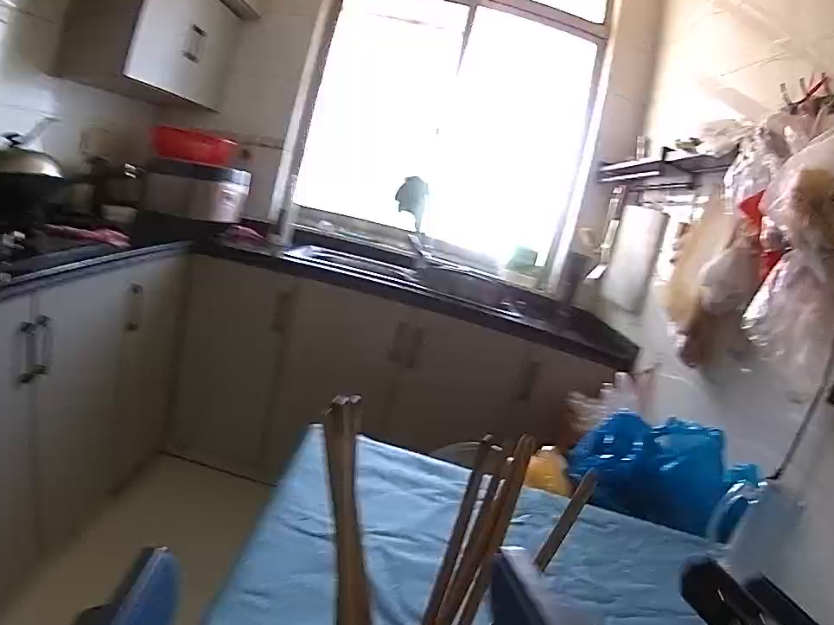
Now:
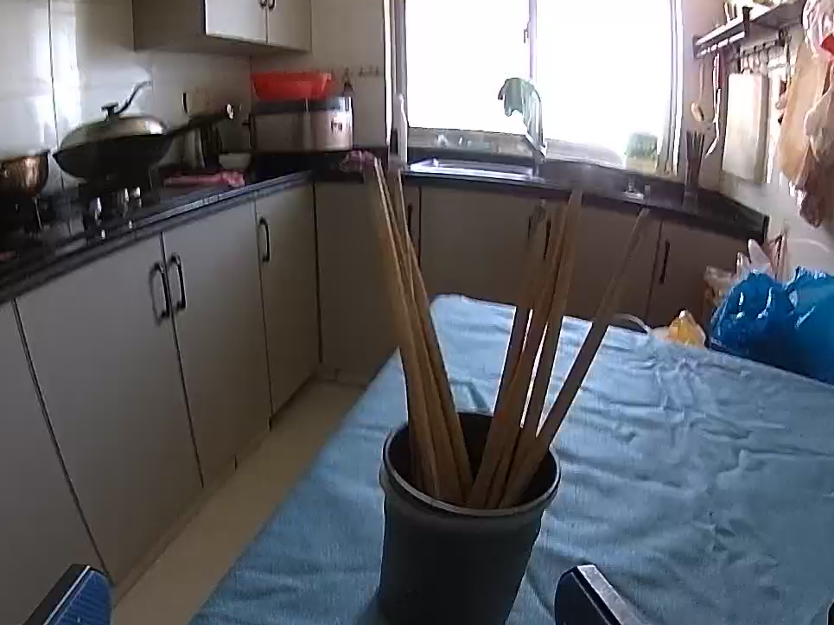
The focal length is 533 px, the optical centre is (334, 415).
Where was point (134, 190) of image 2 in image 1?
[17, 233]
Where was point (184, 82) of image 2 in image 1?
[87, 119]
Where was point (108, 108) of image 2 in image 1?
[9, 137]
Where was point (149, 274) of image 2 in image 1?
[17, 333]
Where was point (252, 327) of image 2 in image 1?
[108, 396]
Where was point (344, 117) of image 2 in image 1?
[237, 189]
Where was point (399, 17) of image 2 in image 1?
[314, 94]
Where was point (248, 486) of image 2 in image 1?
[87, 560]
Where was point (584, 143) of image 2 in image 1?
[467, 250]
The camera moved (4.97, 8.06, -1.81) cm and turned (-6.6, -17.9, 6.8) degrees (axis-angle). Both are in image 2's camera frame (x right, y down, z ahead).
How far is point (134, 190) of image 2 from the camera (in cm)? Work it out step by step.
Same point in image 1: (17, 233)
Lens distortion: too large to triangulate
Estimated depth: about 117.5 cm
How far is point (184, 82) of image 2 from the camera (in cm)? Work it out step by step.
Same point in image 1: (87, 119)
Lens distortion: too large to triangulate
Estimated depth: about 161.1 cm
